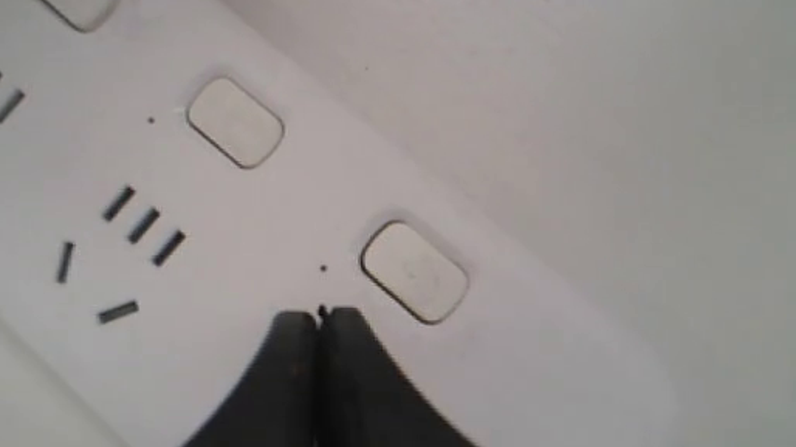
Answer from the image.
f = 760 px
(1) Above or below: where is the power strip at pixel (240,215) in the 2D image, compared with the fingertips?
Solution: above
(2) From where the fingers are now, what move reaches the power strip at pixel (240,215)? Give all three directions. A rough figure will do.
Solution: left by 15 mm; up by 18 mm; forward by 32 mm
